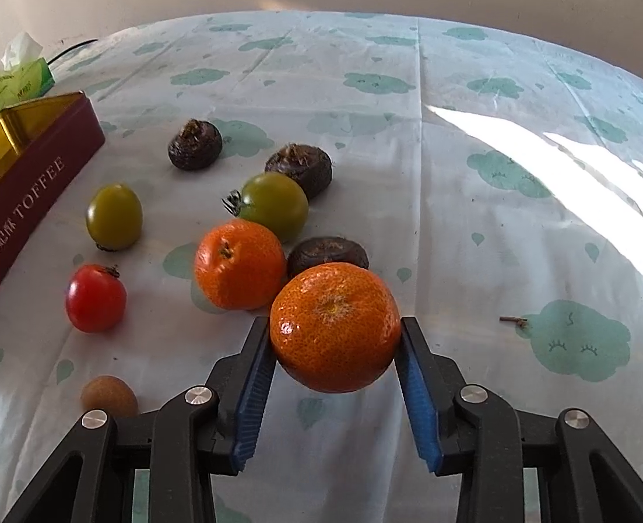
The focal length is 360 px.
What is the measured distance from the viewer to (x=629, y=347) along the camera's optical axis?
0.133 m

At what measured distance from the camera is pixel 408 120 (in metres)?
0.254

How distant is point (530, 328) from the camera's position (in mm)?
148

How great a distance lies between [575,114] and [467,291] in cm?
26.2

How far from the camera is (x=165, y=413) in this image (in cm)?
7.1

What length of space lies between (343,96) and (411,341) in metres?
0.241

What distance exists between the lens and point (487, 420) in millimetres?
67

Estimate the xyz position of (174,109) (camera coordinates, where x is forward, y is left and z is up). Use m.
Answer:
(0.286, 0.136, 0.136)

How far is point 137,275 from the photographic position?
0.584 ft

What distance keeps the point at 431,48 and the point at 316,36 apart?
0.142 metres

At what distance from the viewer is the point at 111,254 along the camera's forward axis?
0.188m

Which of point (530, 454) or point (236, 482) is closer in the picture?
point (530, 454)

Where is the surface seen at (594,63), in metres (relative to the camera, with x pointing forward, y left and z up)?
(0.368, -0.419, 0.296)

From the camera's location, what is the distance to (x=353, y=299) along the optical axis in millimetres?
102

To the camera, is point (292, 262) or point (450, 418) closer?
point (450, 418)

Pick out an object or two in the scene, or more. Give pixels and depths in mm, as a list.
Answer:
- small brown fruit (109, 395): 119 mm
- red tomato (95, 297): 143 mm

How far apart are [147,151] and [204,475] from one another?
0.826 feet

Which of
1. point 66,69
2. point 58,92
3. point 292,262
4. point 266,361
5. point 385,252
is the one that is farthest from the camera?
point 66,69
